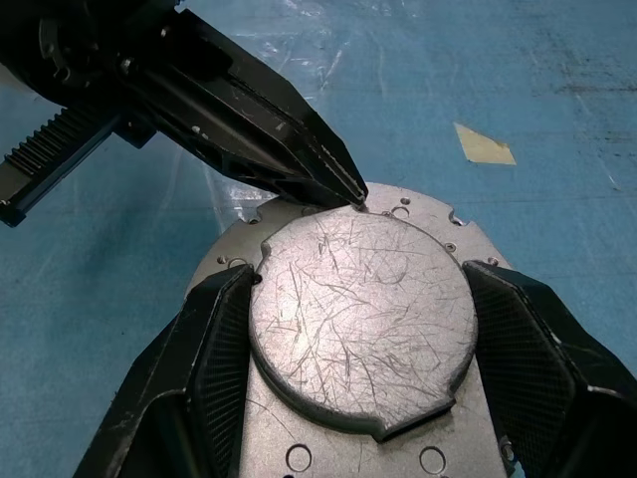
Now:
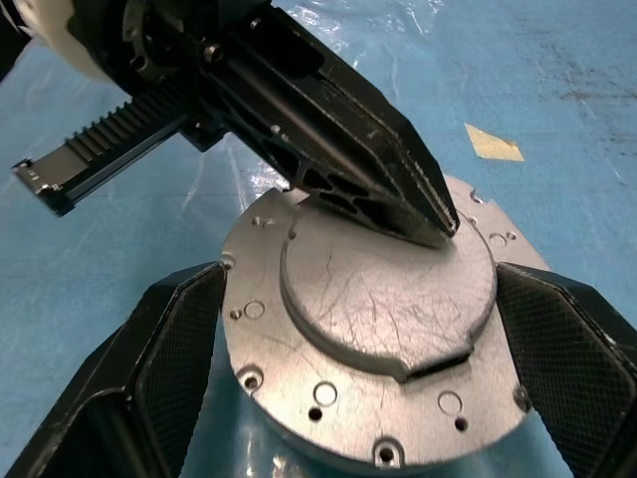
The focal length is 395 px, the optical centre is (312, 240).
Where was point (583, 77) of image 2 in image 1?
[579, 67]
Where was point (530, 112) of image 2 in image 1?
[523, 108]
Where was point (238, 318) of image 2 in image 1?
moved
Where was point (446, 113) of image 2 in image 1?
[434, 110]
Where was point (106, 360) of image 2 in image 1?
on the gripper
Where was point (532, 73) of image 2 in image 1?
[526, 63]
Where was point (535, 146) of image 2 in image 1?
[528, 148]
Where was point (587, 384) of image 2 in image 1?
on the gripper
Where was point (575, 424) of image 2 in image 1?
on the gripper
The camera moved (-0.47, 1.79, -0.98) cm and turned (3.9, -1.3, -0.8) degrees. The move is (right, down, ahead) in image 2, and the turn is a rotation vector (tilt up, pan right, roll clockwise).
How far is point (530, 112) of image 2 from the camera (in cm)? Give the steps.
Same point in image 1: (523, 108)
Lens distortion: small
Without the rotation = (523, 108) rotated by (-3.9, 1.3, 0.8) degrees = (532, 139)
Disparity in y = 139 - 112 = 27 px
Pixels from centre = 139 - 240 = -101 px
Depth = (focal length * move down - pixels from centre * move ahead) / disparity = (395 * 1.79 - (-101) * (-0.98)) / 27 = (707.05 - 98.98) / 27 = 608.07 / 27 = 22.5 cm
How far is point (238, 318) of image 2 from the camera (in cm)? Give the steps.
Same point in image 1: it moved, so can't triangulate
Estimated depth: about 9.5 cm
